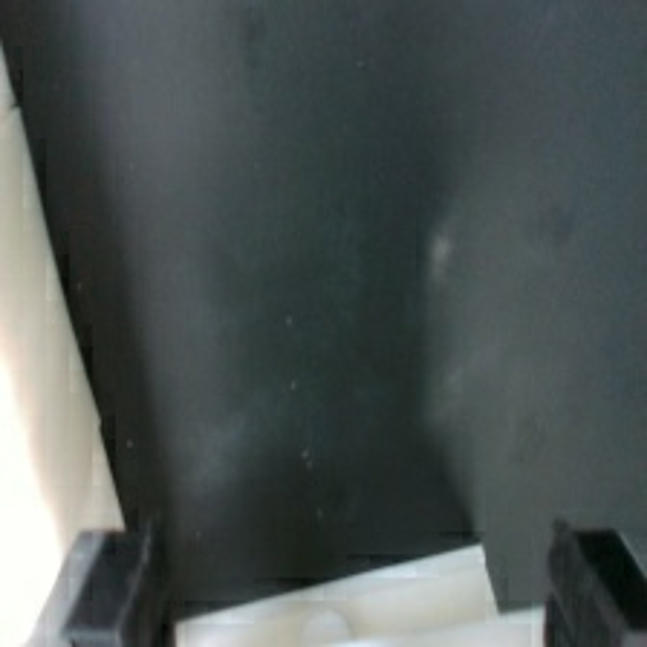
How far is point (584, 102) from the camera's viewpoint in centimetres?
11.4

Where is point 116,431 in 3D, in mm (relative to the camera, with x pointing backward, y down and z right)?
(-127, 18, -59)

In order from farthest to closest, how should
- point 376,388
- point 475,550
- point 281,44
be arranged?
point 475,550
point 376,388
point 281,44

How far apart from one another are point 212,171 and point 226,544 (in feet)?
0.232

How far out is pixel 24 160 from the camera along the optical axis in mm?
100

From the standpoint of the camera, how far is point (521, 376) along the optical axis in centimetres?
13.9

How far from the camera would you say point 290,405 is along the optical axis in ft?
0.432

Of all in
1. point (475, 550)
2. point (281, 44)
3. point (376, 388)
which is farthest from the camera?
point (475, 550)

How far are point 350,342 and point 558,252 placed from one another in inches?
2.33

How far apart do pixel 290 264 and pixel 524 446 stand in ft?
0.278

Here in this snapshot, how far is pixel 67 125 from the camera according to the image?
3.98 inches

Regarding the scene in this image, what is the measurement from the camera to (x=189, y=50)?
0.099 m

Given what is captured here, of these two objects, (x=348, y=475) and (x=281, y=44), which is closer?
(x=281, y=44)

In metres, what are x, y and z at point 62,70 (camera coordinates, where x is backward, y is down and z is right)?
(-0.097, -0.030, -0.057)

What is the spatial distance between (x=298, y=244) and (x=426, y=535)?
7.7 cm

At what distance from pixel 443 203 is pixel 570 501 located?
8.5 cm

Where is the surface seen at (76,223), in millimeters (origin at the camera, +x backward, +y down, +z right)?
(-108, -13, -59)

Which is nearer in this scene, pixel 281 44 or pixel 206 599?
pixel 281 44

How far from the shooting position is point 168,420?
12.8cm

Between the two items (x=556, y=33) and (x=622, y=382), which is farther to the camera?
(x=622, y=382)

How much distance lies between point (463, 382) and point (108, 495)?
10.4 cm

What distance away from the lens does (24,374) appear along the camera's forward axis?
85mm

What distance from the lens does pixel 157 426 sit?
0.128 m
